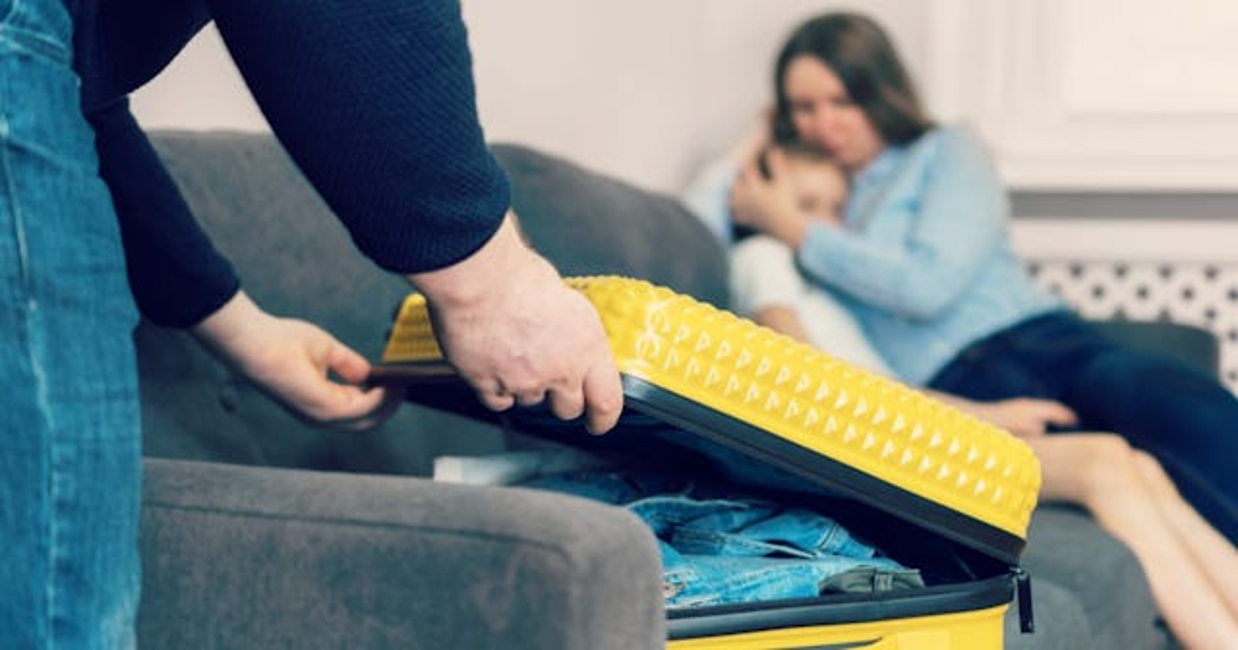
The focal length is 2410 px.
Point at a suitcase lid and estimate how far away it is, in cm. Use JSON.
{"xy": [792, 411], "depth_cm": 189.4}
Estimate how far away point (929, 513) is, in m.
1.97
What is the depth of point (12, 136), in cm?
155.8
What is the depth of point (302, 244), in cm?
252.8
